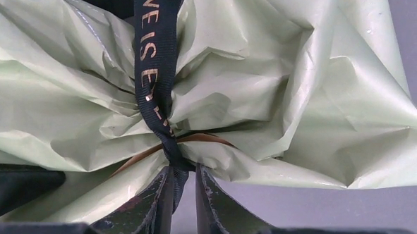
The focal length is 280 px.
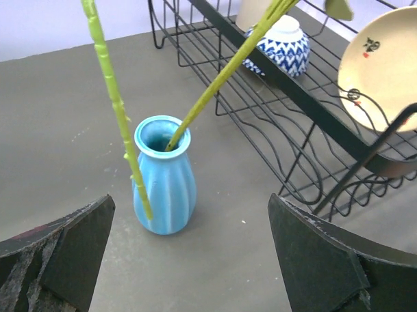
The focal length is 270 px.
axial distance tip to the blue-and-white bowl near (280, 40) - 30 centimetres
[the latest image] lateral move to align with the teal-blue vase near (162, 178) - left 2 centimetres
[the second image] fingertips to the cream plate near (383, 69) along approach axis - 25 centimetres
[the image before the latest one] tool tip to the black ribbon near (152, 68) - 6 centimetres
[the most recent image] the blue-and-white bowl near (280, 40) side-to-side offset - right 12 centimetres
